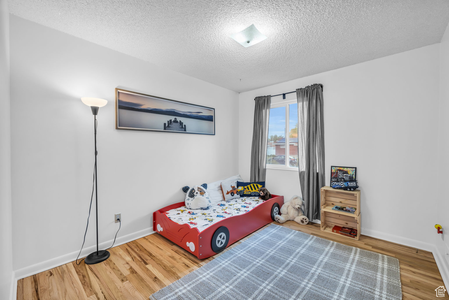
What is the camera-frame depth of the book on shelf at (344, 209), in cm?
275.0
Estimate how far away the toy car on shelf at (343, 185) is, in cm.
274.2
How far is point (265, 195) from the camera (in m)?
3.518
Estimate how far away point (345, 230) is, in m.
2.746
